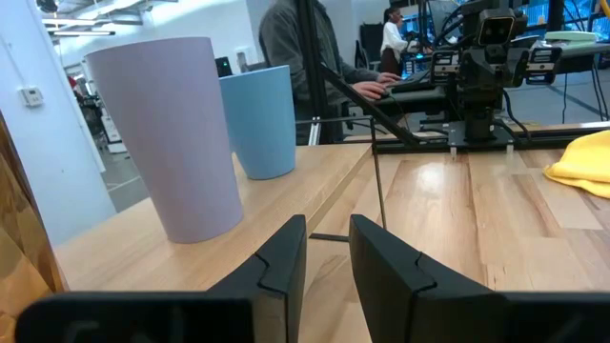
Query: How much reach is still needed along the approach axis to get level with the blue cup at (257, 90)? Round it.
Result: 18 cm.
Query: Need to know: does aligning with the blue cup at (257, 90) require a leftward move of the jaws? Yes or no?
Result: Yes.
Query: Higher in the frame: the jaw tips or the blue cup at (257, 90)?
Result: The blue cup at (257, 90).
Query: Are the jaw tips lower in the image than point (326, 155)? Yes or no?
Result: Yes.
